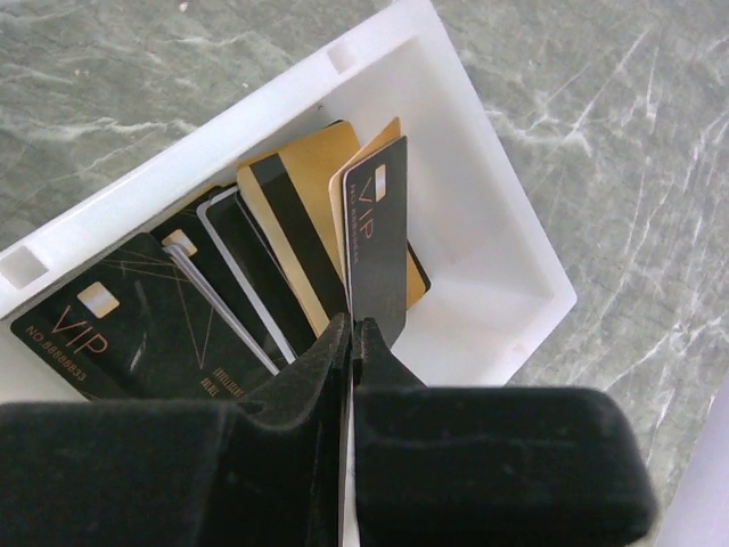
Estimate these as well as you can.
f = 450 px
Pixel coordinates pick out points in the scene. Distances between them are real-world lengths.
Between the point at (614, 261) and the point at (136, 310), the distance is 0.278 meters.
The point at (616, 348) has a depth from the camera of 0.302 meters.
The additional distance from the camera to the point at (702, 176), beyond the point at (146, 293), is 0.160 meters.
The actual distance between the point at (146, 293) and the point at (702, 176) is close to 0.371 meters.
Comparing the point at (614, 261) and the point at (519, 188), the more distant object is the point at (614, 261).
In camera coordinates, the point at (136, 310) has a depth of 0.164 meters.
